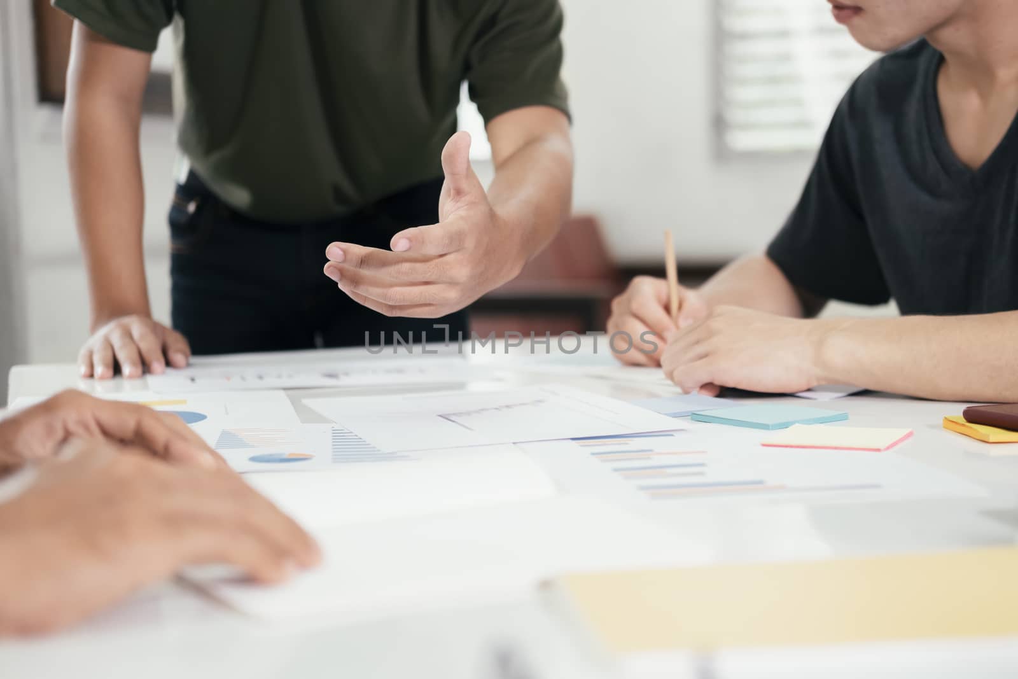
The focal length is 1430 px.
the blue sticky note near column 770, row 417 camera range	1022mm.
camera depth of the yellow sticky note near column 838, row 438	943mm.
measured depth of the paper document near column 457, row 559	707mm.
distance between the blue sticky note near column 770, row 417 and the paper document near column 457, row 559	383mm.
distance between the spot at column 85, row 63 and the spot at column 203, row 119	131mm.
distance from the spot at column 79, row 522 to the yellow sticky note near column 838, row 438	506mm.
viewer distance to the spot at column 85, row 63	1439mm.
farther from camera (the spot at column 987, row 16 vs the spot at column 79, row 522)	The spot at column 987, row 16.
